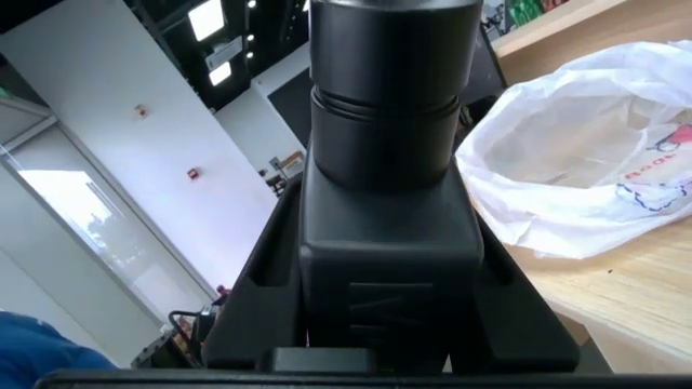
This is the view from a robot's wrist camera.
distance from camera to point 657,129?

It's roughly 46.9 cm from the lens.

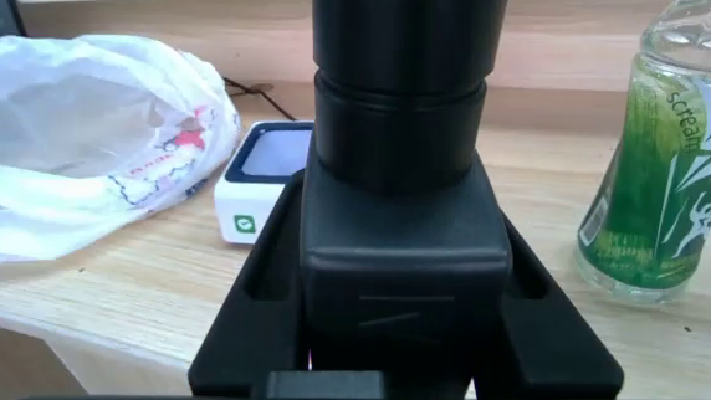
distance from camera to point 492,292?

It's roughly 7.2 cm from the lens.

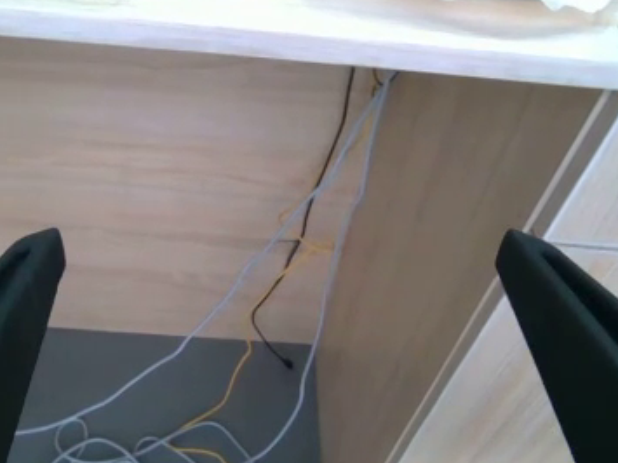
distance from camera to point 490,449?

It's roughly 67.7 cm from the lens.

